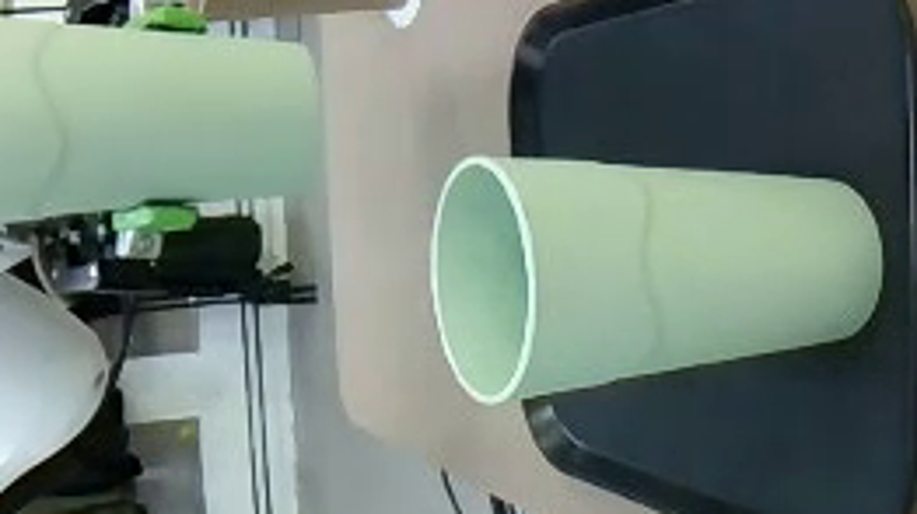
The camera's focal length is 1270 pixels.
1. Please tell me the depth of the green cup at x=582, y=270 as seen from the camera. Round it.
about 16 in
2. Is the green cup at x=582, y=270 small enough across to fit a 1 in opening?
no
